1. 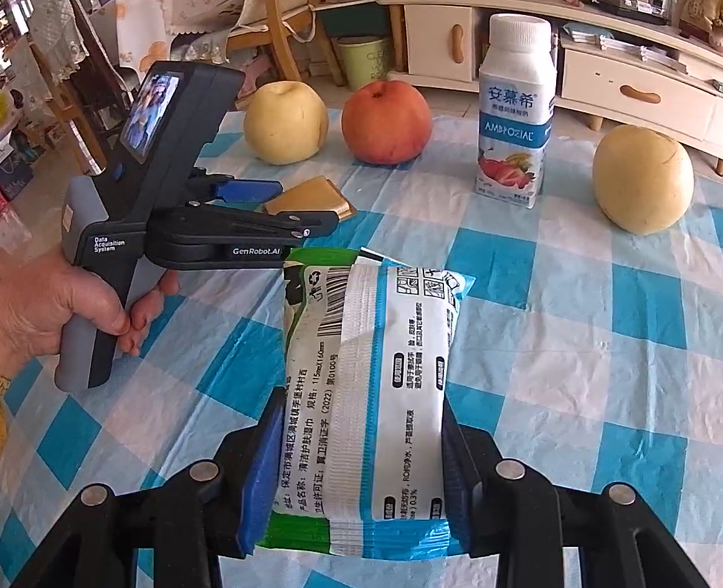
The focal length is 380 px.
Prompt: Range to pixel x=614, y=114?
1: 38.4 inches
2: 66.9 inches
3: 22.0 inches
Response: 1

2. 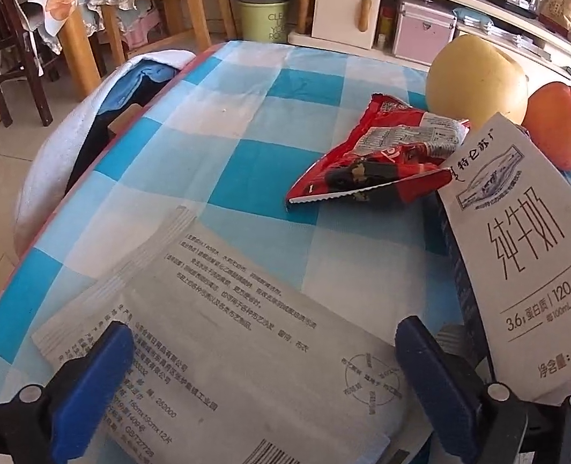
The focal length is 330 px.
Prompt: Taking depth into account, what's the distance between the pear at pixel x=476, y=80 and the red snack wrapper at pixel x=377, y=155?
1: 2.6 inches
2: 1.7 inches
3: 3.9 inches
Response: 3

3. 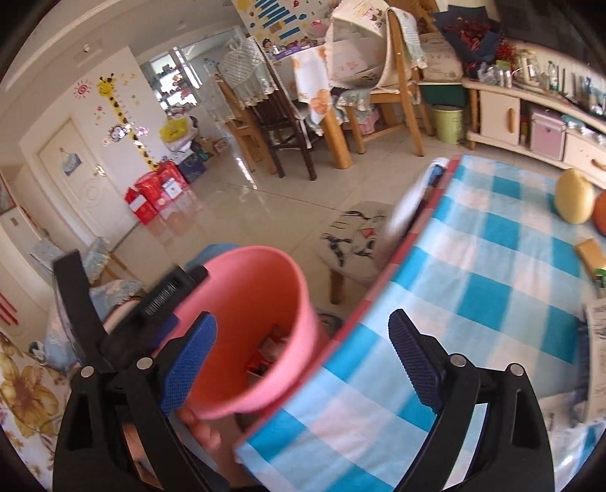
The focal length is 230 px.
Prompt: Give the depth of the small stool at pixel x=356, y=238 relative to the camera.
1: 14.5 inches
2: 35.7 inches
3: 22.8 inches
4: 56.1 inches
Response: 3

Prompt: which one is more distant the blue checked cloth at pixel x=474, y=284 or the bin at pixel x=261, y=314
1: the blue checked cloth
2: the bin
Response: 2

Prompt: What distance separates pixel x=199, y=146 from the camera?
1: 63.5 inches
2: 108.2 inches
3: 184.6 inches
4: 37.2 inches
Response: 2

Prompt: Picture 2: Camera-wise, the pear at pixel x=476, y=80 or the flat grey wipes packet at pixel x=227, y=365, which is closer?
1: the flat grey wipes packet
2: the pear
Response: 1

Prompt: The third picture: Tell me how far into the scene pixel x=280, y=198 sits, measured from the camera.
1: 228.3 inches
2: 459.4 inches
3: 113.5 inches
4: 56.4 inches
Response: 4

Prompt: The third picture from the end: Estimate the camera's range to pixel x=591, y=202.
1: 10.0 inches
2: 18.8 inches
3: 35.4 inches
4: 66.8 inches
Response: 1

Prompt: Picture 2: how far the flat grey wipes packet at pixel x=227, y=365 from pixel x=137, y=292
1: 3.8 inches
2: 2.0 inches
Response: 2

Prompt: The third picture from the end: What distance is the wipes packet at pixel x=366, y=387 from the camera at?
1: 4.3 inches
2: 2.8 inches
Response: 1

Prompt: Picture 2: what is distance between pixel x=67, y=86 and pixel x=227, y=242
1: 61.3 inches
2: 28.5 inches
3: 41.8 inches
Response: 1

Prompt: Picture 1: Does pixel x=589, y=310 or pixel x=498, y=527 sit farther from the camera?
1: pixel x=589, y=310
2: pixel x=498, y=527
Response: 1

